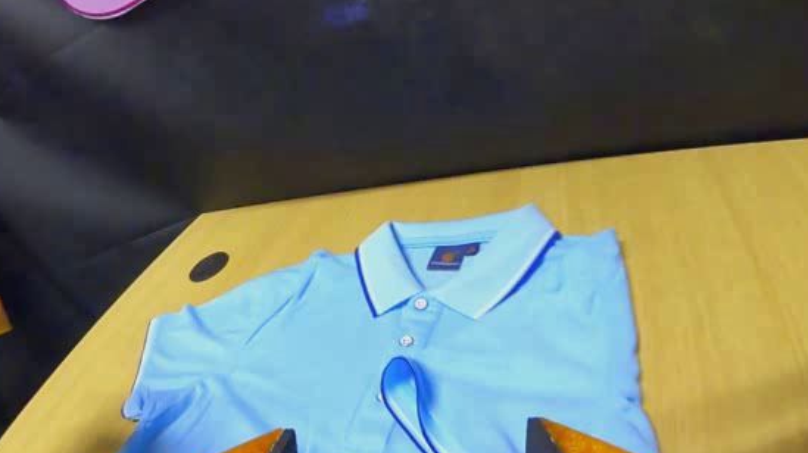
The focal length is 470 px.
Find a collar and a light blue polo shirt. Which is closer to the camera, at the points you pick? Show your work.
Collar: pixel (517, 233), depth ≈ 36.4 cm
Light blue polo shirt: pixel (420, 340), depth ≈ 30.5 cm
Depths: 30.5 < 36.4
Answer: light blue polo shirt
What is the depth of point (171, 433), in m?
0.29
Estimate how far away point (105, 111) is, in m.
0.50
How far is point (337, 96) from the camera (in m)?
0.45
